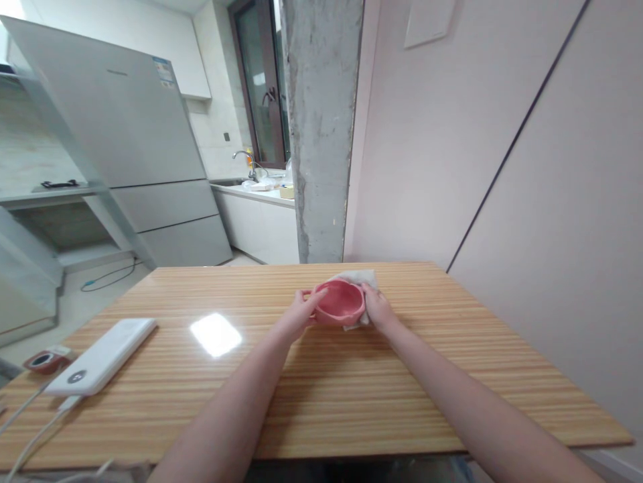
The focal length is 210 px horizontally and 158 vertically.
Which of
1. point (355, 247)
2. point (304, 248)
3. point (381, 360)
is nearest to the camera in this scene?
point (381, 360)

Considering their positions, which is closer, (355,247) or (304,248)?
(355,247)

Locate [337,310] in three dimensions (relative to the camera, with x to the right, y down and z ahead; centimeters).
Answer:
(3.2, 18.4, 42.5)

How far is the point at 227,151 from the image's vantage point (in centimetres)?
205.4

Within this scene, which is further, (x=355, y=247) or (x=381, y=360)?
(x=355, y=247)

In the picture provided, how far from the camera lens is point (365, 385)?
0.318 m

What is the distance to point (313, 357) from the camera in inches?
14.17

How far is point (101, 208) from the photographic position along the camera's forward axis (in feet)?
4.862

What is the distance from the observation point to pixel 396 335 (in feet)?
1.080

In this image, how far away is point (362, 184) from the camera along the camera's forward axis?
70.4cm

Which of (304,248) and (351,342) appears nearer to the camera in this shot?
(351,342)

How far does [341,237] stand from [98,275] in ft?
7.600

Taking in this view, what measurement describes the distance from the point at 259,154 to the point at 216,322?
2.076m

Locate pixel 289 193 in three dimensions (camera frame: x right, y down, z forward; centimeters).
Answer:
(-17.2, -34.2, 110.7)

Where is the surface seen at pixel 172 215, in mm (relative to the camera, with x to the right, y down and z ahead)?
(-991, -226, 1339)

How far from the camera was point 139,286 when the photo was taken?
1.770 ft

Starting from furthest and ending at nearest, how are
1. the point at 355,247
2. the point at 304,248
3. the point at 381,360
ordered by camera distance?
the point at 304,248
the point at 355,247
the point at 381,360

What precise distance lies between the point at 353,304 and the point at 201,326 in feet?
1.164

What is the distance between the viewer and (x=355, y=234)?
2.759 ft

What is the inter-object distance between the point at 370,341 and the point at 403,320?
0.329 ft

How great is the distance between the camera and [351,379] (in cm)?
32.7

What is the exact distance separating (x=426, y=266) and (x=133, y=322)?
0.724m

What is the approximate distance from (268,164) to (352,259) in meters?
1.636
